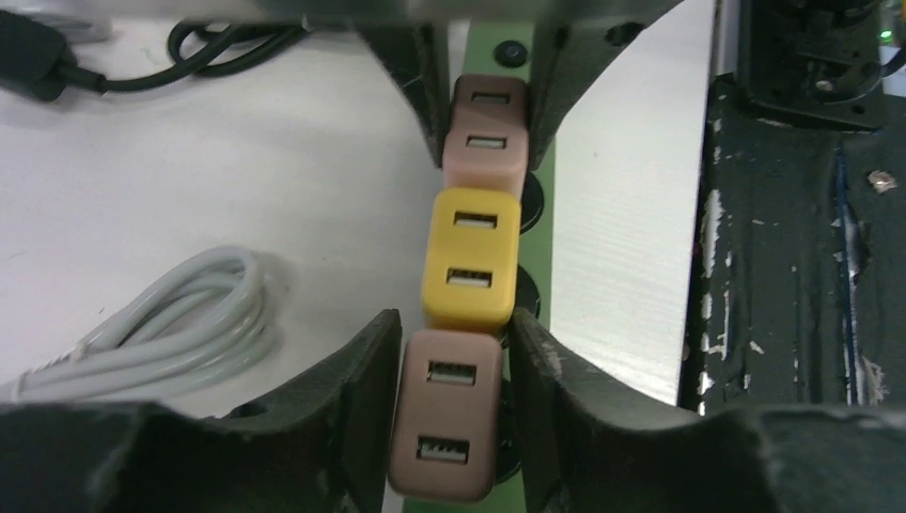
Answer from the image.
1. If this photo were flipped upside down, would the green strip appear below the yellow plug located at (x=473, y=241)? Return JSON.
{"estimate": "yes"}
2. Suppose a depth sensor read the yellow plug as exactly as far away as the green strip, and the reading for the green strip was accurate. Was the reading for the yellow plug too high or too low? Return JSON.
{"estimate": "too high"}
